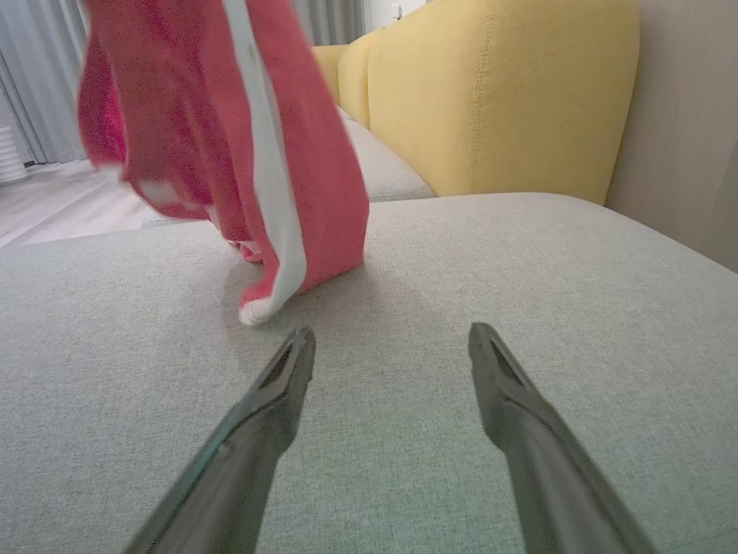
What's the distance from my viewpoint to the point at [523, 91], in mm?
621 mm
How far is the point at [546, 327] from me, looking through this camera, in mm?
263 mm
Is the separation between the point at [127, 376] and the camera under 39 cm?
yes
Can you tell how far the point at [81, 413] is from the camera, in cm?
22.2 cm
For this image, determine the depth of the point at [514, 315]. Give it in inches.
10.9 in
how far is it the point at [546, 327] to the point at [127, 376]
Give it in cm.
28.5 cm
